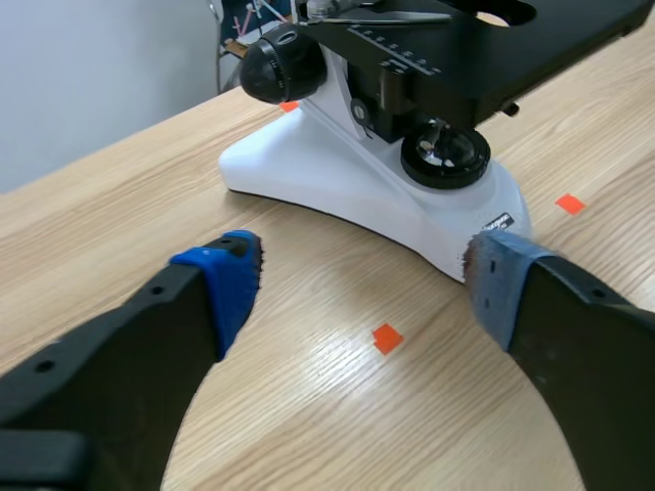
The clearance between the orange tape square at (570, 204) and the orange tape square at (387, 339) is 19.4 centimetres.
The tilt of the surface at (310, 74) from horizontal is 87°.
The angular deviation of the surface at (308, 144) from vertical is 74°.
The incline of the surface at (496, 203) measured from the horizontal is 27°.
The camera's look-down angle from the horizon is 53°.
